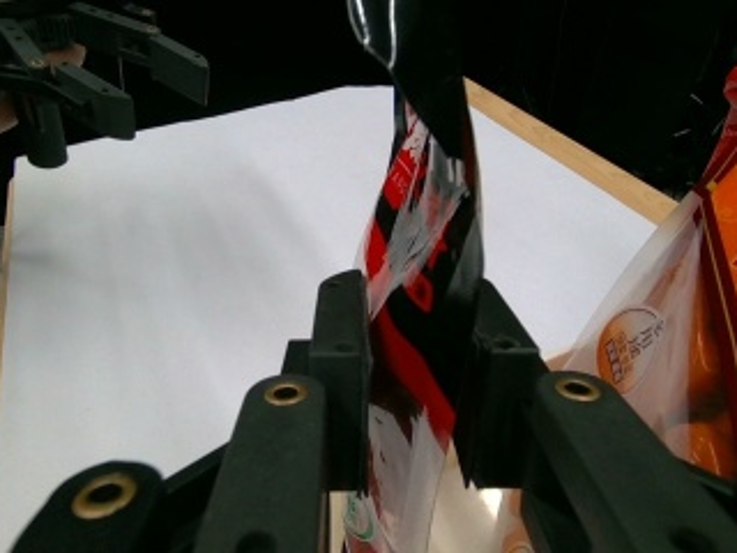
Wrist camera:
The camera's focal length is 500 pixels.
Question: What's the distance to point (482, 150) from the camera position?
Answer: About 52.7 centimeters

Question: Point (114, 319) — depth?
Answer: About 35.9 centimeters

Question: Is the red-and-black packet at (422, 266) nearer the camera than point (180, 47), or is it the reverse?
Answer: The red-and-black packet at (422, 266)

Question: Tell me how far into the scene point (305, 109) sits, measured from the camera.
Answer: About 60.9 centimeters

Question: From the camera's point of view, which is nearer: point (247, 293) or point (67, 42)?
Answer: Point (67, 42)

